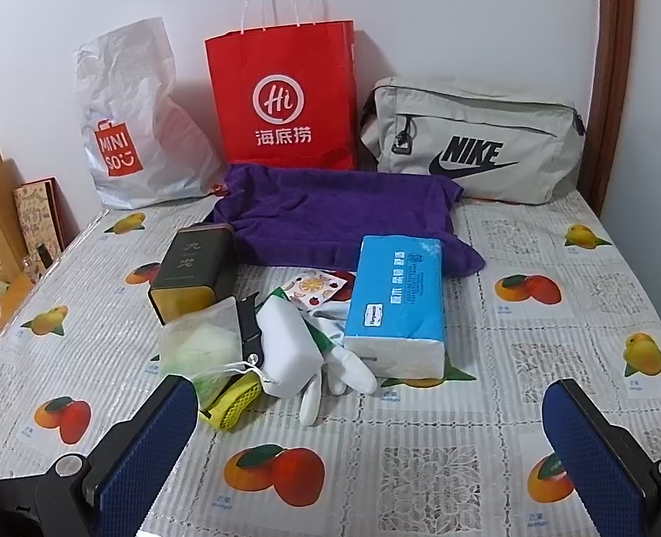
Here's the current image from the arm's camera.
Question: Pixel (433, 418): more than 0.1 m from the lens or not?
Answer: yep

Question: What's the camera's distance to pixel (395, 226) (m)? Just the number.
Answer: 0.557

Question: Looking at this photo, what's the depth of pixel (476, 129) (m)? Just the number.
Answer: 0.573

Question: Looking at this photo, is pixel (546, 232) farther from the camera than pixel (558, 197)?
Answer: nope

Question: what depth is pixel (657, 59) at
(in m) Just the number.
Answer: 0.454

Question: From the camera, how far is pixel (181, 172) (m)? Just the number.
Answer: 0.652

Question: Estimate the real-world distance between pixel (476, 129) and pixel (558, 197). (in m) Just the number.
Answer: 0.199

